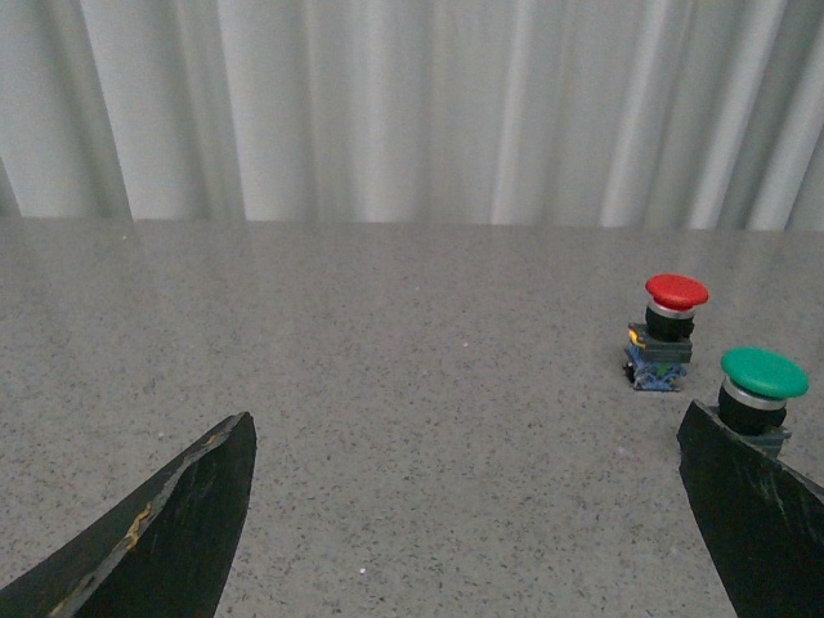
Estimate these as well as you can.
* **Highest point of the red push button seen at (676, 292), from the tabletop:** 0.077 meters
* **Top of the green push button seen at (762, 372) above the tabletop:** 0.074 meters
